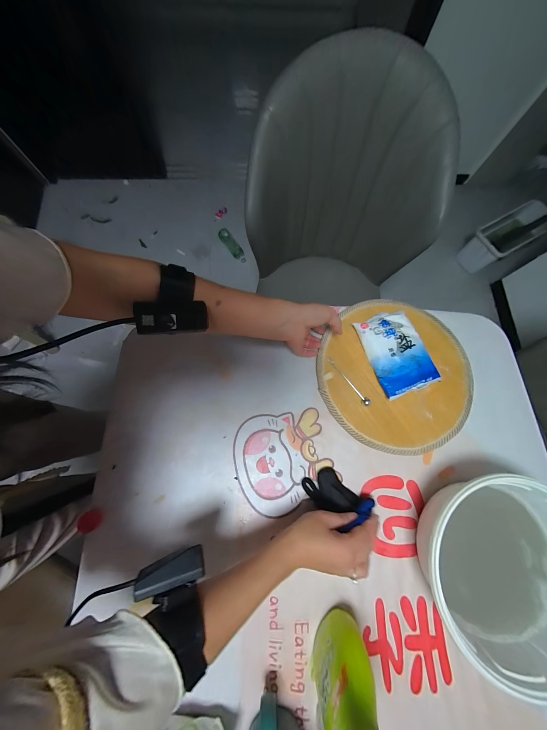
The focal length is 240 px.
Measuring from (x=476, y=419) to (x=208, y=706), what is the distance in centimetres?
65.4

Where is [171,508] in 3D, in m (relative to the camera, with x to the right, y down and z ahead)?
(-0.166, 0.234, 0.391)

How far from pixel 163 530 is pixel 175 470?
0.087 metres

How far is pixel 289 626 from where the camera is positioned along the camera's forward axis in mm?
354

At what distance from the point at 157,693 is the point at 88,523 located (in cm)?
26.4

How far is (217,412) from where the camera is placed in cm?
42.8

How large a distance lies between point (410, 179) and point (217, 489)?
2.757 ft

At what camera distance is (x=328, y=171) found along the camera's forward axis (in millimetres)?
701

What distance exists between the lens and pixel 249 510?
0.391m

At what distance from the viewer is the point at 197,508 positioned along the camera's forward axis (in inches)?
15.37

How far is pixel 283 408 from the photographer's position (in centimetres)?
43.2

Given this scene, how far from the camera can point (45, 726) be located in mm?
162

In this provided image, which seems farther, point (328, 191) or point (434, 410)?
point (328, 191)

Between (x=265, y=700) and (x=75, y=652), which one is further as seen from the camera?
(x=265, y=700)

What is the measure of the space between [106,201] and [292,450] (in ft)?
6.124

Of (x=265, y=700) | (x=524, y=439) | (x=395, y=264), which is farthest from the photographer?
(x=395, y=264)

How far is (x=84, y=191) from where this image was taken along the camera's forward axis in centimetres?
143.1

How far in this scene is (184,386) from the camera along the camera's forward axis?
1.410 feet

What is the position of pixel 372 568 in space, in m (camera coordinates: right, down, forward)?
(0.155, 0.317, 0.374)

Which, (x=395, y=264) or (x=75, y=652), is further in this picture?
(x=395, y=264)

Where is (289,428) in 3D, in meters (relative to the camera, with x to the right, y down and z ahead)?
(0.028, 0.112, 0.423)

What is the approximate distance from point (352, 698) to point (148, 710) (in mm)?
215

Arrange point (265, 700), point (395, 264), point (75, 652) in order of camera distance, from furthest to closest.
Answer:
point (395, 264)
point (265, 700)
point (75, 652)
